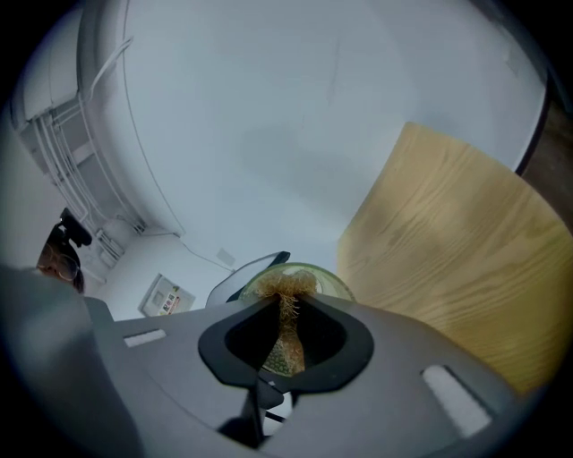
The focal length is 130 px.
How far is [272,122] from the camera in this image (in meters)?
0.383

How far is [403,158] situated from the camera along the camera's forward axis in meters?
0.279

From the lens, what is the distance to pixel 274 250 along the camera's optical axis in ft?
3.124

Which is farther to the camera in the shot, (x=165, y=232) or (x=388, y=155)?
(x=165, y=232)

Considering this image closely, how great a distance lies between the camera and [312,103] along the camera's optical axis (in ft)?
1.023

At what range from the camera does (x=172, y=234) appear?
1294mm

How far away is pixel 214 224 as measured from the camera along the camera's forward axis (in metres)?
0.943

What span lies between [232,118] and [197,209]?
28.14 inches

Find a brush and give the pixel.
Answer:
(285, 331)

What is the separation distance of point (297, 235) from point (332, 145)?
490 mm

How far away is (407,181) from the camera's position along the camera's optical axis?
0.827ft

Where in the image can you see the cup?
(321,279)

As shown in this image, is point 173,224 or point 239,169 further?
point 173,224

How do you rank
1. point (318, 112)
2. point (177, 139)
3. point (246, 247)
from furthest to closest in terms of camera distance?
point (246, 247), point (177, 139), point (318, 112)

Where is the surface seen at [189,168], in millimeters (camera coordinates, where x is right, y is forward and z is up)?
(-542, 616, 323)

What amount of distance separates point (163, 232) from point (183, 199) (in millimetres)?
889

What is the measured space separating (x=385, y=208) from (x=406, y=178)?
0.324ft

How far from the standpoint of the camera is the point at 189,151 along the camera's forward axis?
53.5 cm

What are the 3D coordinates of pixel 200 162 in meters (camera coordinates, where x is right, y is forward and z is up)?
(-0.439, 0.571, 0.325)
